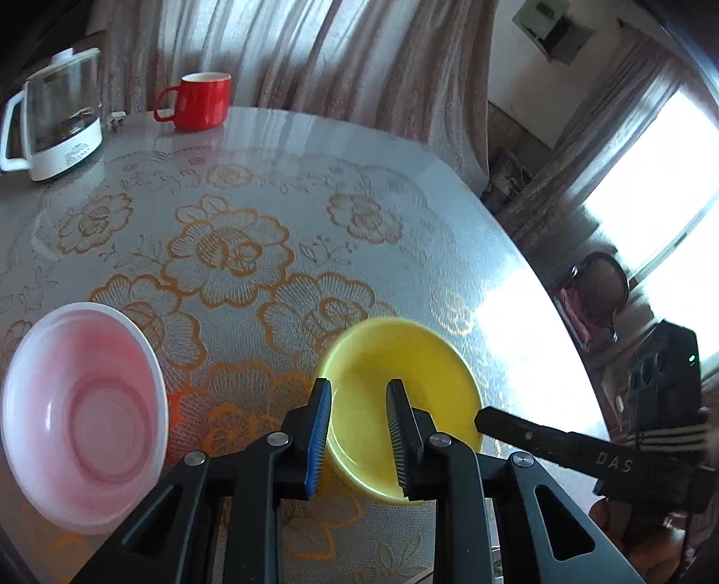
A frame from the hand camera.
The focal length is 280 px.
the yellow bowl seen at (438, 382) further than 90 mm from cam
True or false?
true
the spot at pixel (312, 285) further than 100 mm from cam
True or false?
true
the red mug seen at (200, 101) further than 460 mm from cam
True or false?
false
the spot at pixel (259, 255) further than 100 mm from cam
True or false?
true
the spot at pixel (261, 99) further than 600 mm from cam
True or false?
true
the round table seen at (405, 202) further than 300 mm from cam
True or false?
true
